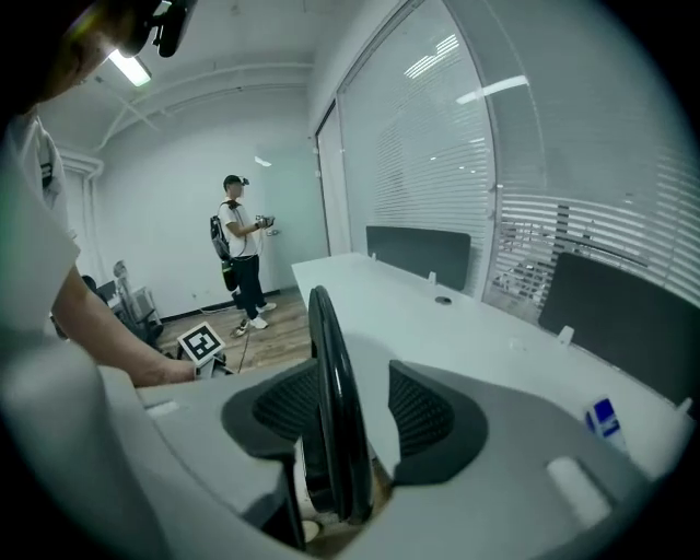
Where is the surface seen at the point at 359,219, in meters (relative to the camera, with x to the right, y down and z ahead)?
(0.063, -0.520, 1.356)

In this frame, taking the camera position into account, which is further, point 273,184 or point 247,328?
point 273,184

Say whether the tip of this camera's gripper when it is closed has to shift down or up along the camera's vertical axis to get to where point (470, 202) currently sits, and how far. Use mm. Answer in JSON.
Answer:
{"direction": "up", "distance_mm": 339}

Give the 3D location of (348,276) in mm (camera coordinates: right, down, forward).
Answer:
(-21, -22, 950)

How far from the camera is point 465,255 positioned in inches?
21.71

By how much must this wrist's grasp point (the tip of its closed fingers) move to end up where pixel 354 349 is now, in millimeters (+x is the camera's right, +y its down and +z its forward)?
(15, 134, 317)

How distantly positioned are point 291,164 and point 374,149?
1.72 m

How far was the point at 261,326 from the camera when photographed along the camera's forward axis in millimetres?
1776

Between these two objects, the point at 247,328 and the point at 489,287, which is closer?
the point at 489,287

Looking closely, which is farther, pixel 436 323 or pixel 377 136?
pixel 377 136

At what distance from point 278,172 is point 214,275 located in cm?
179.7

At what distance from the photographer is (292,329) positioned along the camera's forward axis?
1730 mm

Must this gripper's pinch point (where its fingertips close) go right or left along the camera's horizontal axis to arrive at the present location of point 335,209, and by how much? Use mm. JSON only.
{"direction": "left", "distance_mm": 192}

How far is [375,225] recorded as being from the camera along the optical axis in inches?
44.93

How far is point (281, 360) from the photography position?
131.9cm

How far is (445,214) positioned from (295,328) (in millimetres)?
1732

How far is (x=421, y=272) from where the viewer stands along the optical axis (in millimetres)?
790

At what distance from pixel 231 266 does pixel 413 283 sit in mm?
1790

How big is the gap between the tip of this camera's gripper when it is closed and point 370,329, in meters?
0.40

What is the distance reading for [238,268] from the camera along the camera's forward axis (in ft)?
5.14

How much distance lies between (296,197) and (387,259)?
1888 mm

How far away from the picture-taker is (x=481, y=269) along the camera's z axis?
51.9 centimetres

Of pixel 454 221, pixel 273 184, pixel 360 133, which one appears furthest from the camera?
pixel 273 184

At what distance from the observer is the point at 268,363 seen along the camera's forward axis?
1.28 metres

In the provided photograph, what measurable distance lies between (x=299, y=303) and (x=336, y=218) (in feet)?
4.22

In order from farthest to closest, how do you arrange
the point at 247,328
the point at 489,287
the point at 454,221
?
the point at 247,328 → the point at 454,221 → the point at 489,287

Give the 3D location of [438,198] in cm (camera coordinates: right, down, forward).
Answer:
(37.6, -35.6, 62.8)
